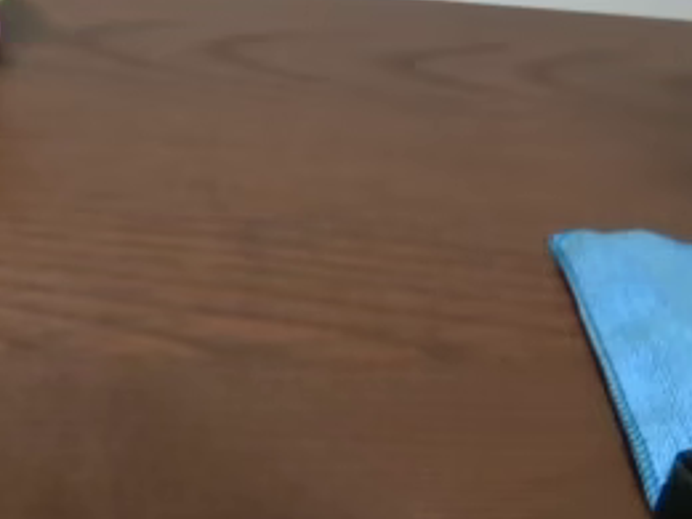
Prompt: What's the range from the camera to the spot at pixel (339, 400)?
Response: 0.328 m.

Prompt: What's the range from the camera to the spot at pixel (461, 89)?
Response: 0.538 m.

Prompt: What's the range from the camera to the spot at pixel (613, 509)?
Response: 0.315 m.

